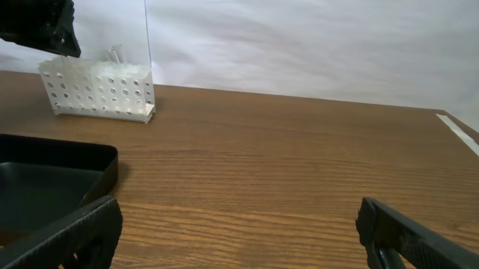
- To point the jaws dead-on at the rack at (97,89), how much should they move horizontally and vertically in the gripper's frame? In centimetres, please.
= 25.5 left, then 5.6 down
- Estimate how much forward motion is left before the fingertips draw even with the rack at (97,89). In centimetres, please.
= 34.2
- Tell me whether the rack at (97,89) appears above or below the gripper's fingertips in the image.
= above
